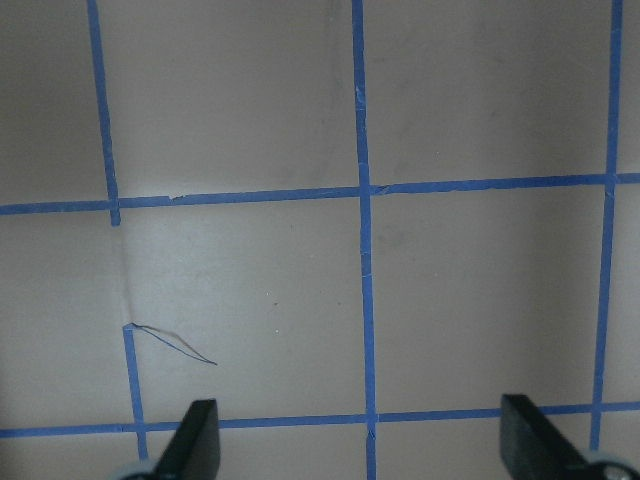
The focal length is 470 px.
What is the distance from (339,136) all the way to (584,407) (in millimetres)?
383

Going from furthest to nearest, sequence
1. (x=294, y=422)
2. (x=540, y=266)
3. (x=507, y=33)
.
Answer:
(x=294, y=422)
(x=540, y=266)
(x=507, y=33)

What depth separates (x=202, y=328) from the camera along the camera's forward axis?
477mm

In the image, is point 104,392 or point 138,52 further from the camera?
point 104,392

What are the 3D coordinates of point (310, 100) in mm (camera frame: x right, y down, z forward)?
(-11, -132, 439)

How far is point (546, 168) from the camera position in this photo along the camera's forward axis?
0.448m

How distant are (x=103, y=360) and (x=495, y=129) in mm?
457

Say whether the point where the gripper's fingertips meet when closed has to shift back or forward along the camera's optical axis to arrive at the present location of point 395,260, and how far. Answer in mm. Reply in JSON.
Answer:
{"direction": "forward", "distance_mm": 304}

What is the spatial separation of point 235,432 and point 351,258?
0.743 feet

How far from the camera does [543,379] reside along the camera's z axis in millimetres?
486

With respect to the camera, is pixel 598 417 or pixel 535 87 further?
pixel 598 417

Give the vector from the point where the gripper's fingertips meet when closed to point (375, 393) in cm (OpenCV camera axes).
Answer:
(4.4, 10.4, 32.9)

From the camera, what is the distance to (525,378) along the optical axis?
485 mm

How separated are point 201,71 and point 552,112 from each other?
0.333m

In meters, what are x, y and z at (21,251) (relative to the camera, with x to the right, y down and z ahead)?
(-0.301, 0.011, 0.464)

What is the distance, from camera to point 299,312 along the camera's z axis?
47.4 centimetres

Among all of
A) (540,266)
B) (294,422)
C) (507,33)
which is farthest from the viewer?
(294,422)

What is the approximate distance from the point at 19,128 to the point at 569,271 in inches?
21.89

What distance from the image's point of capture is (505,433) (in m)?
0.141

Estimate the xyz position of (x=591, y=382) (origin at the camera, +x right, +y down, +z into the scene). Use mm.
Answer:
(282, 149, 486)

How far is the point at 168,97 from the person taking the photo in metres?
0.438

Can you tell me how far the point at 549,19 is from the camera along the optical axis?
425mm

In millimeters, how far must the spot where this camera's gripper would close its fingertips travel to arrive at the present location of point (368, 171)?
317

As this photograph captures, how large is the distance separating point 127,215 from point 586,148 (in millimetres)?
450

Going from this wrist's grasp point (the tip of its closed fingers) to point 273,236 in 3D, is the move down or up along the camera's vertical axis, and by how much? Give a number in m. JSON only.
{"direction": "up", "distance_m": 0.061}

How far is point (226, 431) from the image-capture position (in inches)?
19.61
